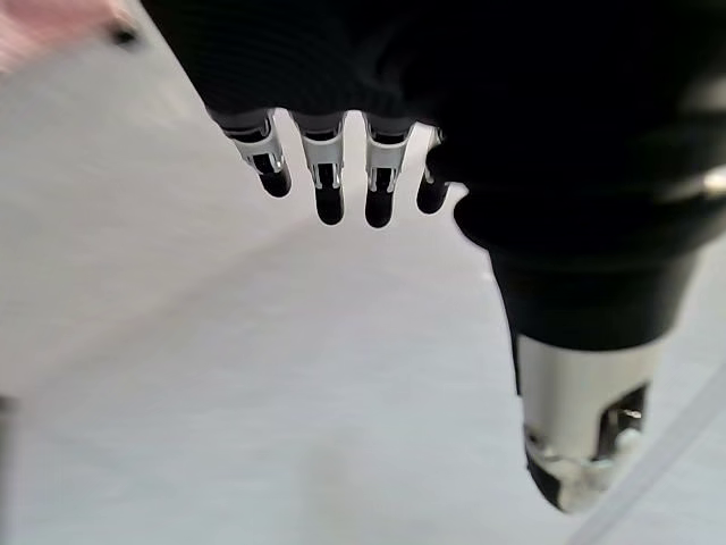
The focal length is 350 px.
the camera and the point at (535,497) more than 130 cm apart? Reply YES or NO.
NO
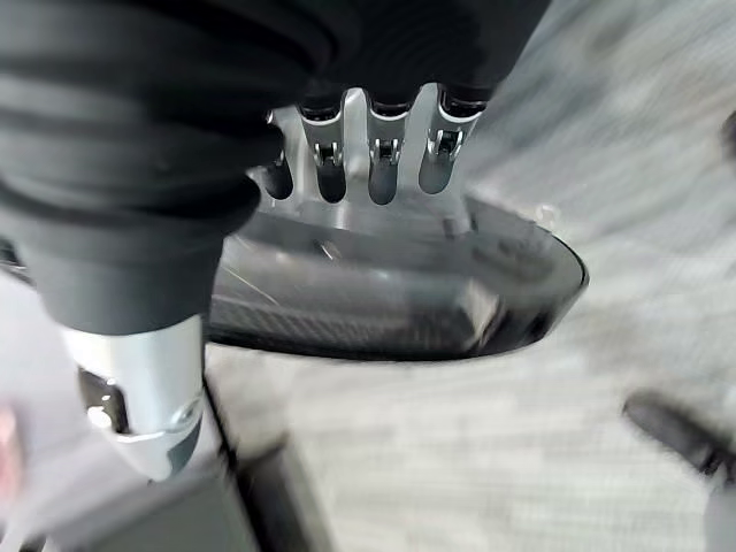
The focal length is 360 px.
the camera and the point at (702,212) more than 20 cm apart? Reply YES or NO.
YES
